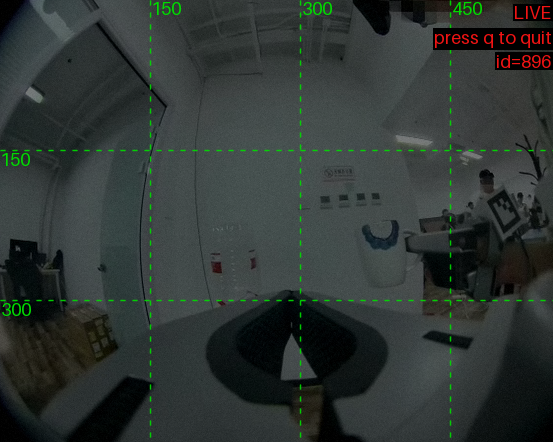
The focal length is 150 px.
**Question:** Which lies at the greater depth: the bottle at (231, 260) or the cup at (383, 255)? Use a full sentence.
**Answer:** Between the cup at (383, 255) and the bottle at (231, 260), the one that lies farther from the camera is the bottle.

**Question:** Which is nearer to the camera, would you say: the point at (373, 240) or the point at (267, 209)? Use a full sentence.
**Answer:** The nearer to the camera, of the point at (373, 240) and the point at (267, 209), is the point at (373, 240).

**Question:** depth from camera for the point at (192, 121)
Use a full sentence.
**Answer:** The point at (192, 121) is at a depth of 115.0 centimetres.

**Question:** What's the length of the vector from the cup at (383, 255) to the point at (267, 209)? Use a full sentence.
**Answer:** Between the cup at (383, 255) and the point at (267, 209), the distance is 86.0 centimetres.

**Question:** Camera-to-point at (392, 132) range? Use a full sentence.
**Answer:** The distance from the camera to the point at (392, 132) is 102.6 centimetres.

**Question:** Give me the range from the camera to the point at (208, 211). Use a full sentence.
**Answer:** The point at (208, 211) sits 103.0 centimetres from the camera.

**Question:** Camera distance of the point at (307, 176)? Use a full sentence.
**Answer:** The camera's distance to the point at (307, 176) comes out to 101.9 centimetres.

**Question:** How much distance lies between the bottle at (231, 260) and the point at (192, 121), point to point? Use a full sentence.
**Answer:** The distance separating the bottle at (231, 260) and the point at (192, 121) is roughly 135.3 centimetres.

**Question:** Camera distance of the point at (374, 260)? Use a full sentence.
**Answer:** In this image, the depth of the point at (374, 260) is roughly 19.4 centimetres.

